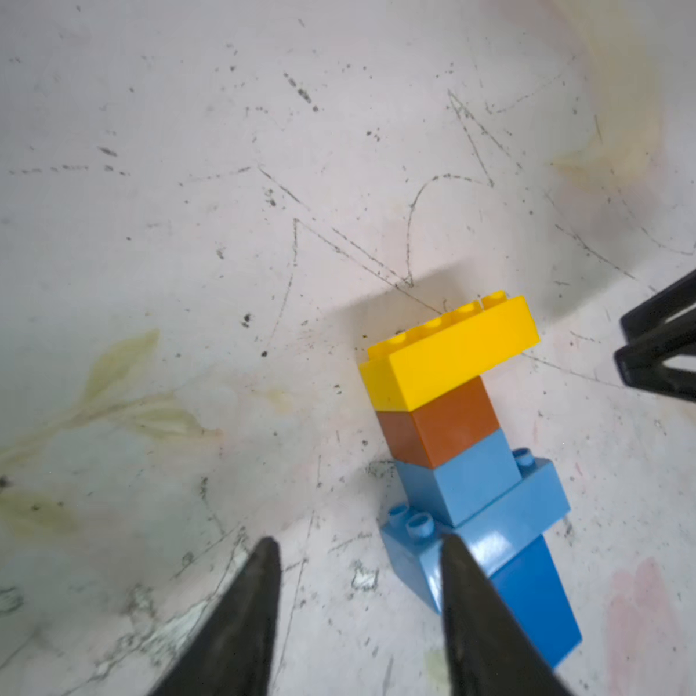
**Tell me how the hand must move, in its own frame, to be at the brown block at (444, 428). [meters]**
Right 0.029 metres, up 0.002 metres, forward 0.044 metres

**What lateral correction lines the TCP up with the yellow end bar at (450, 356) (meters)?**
Right 0.032 metres

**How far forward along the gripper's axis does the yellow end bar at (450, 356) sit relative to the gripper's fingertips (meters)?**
0.058 metres

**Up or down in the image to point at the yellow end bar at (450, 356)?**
Up

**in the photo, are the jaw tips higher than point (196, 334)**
No

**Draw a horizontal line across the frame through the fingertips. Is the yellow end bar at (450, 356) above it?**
Yes

